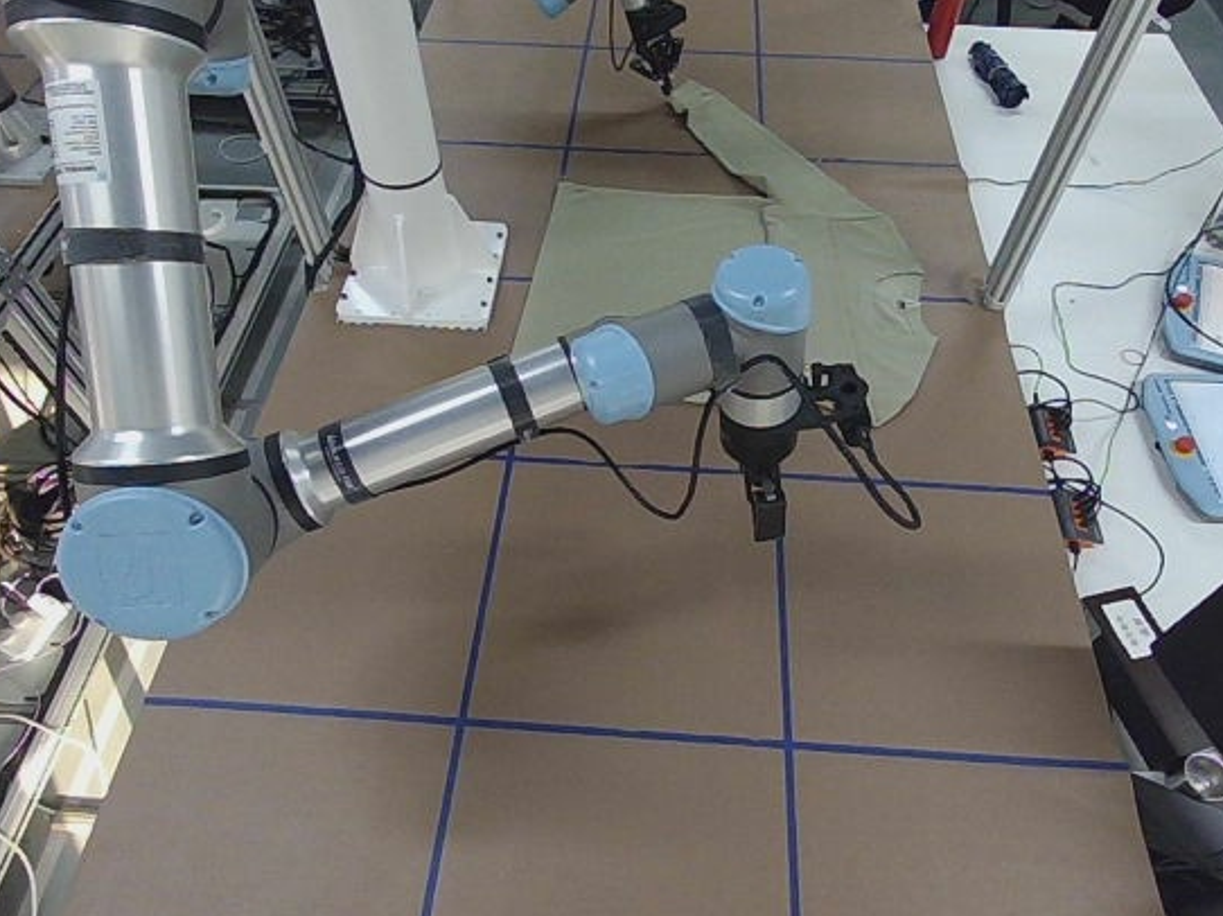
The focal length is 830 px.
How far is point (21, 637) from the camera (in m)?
1.820
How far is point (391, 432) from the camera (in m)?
0.741
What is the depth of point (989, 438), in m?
1.278
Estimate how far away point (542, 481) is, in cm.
122.9
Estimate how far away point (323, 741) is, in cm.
100.8
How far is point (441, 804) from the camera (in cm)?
96.6
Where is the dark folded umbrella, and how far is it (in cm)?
(1009, 91), 196.5 cm
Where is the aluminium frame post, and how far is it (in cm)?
(1090, 116), 113.3 cm
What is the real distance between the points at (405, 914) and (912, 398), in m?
1.009
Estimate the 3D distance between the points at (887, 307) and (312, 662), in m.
1.074
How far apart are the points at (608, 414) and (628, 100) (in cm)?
140.1
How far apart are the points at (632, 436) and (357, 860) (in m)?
0.680
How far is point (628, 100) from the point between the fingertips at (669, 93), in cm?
9.2
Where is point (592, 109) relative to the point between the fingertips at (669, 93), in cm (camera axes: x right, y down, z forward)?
-16.5, 2.4, 2.2
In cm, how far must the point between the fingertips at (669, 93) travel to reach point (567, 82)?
24.7
